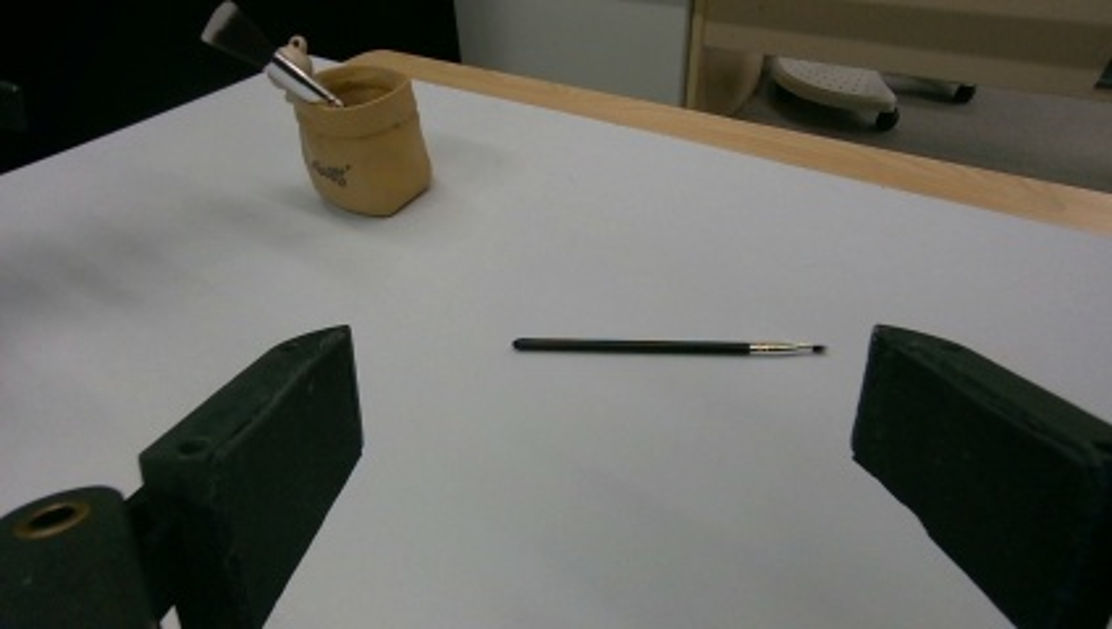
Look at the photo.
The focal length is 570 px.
Query: Does the tan cup located at <365, 153> stretch wider than 0.14m?
Options: Yes | No
Result: No
Query: How long is the tan cup located at <365, 153> at its longest point?
Options: 0.161m | 0.241m | 0.107m | 0.361m
Result: 0.107m
